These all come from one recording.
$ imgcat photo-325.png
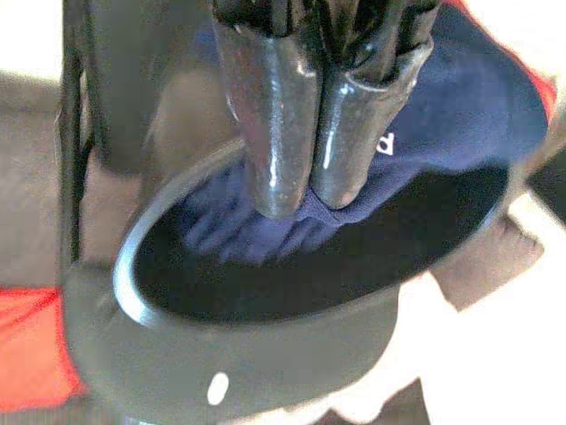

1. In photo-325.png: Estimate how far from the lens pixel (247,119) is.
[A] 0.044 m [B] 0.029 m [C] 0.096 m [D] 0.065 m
D
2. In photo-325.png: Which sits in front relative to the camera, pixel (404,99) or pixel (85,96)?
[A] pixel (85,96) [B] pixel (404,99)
B
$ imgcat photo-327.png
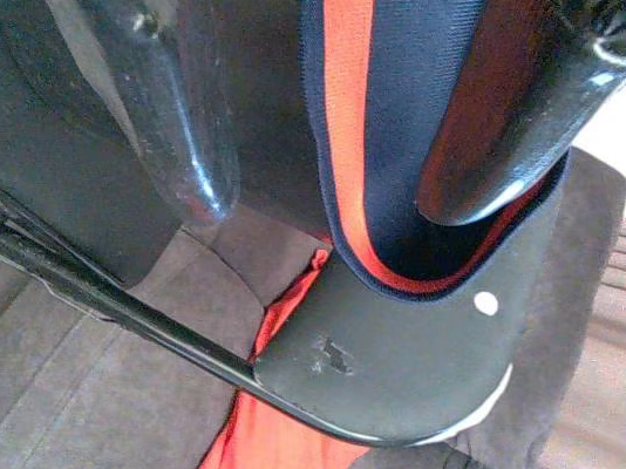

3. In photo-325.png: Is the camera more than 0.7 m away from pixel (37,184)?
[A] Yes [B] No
B
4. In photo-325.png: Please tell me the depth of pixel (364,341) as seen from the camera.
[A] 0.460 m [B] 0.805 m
A
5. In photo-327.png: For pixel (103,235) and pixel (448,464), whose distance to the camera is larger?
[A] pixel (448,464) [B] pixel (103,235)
A
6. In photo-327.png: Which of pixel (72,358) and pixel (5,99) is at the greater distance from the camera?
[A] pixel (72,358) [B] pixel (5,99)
A
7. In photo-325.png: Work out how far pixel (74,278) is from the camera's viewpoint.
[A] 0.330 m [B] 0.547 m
A
